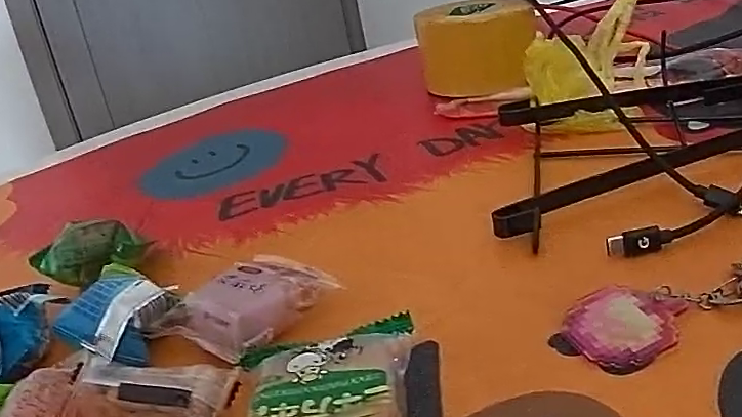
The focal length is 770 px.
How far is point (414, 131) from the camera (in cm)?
44.3
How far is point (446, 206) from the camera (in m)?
0.363
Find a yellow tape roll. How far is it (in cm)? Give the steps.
Pixel: (475, 44)
Edges: (422, 58), (533, 37)
Span in pixels = √((533 - 422)² + (58 - 37)²) = 113 px
True span ≈ 7.2 cm
Distance = focal length · true span / span in pixels = 770 · 7.2 / 113 = 49.1 cm
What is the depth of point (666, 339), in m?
0.252
